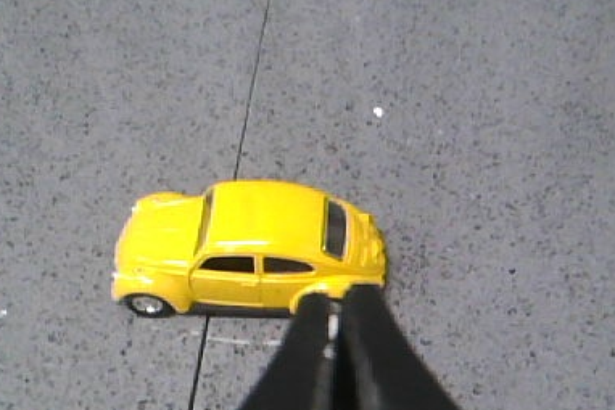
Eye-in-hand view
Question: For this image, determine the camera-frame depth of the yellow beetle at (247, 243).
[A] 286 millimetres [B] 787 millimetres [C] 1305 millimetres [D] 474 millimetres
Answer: A

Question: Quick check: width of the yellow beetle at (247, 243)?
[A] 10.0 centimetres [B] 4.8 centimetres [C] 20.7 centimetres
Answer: B

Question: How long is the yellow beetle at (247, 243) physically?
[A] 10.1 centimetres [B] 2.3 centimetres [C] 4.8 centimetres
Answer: A

